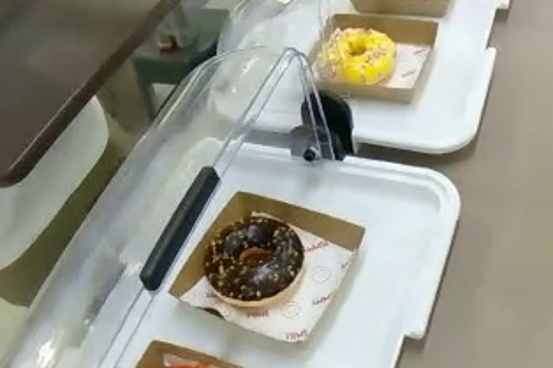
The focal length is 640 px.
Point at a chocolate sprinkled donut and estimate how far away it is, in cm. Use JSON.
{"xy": [256, 256], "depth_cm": 58.0}
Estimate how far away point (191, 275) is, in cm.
58.1
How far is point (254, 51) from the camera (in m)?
0.51
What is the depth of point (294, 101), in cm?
70.5
